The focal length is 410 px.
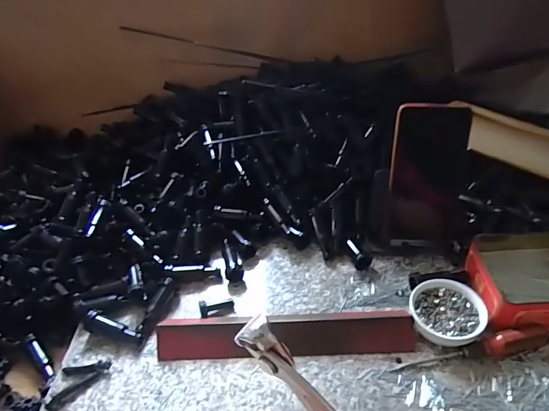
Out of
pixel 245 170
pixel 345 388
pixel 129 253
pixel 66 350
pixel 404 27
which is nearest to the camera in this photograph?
pixel 345 388

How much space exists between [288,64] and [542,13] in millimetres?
335

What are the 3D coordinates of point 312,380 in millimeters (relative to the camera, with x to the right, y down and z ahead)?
(37, 169, 388)

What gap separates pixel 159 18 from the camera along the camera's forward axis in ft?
2.10

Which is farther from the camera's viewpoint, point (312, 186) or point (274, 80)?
point (274, 80)

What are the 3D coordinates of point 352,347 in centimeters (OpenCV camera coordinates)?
(8.0, 14.5, 41.1)

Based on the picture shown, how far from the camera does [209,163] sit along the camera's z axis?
1.848ft

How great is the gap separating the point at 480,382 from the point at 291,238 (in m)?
0.26

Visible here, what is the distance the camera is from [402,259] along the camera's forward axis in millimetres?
506

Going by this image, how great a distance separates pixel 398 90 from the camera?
0.60 m

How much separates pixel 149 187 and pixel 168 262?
0.436 feet

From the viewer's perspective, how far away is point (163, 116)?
0.66 m

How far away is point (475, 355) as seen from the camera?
0.39 meters

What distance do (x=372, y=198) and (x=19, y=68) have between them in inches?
24.42

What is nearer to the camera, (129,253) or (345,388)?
(345,388)

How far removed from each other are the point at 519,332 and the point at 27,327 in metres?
0.52

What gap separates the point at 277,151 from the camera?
56.7 cm

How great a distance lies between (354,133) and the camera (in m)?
0.56

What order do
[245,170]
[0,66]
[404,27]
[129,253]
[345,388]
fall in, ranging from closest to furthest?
1. [345,388]
2. [129,253]
3. [245,170]
4. [404,27]
5. [0,66]

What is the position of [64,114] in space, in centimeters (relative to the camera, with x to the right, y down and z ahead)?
(-38.1, -16.4, 75.1)

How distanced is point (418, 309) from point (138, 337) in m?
0.30

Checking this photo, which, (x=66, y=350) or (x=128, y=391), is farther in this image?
(x=66, y=350)

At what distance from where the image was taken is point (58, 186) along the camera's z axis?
0.58 metres
